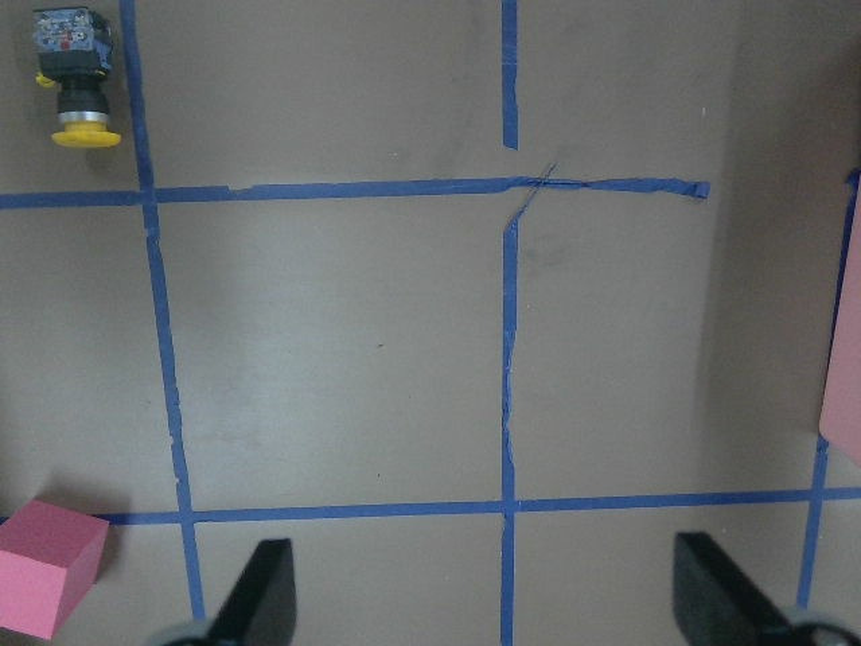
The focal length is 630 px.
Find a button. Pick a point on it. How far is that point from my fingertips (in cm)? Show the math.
Where the fingertips would meet: at (479, 550), depth ~ 16.0 cm
Button: at (80, 82), depth ~ 37.7 cm
Ahead = object depth - fingertip depth = 37.7 - 16.0 = 21.7 cm
Right of the fingertips ~ -22.6 cm
Down from the fingertips ~ -20.5 cm
Total distance = sqrt(ahead**2 + right**2 + down**2) = sqrt(21.7**2 + (-22.6)**2 + (-20.5)**2) = 37.4 cm
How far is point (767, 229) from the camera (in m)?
0.429
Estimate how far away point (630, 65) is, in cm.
40.4
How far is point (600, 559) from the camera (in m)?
0.480
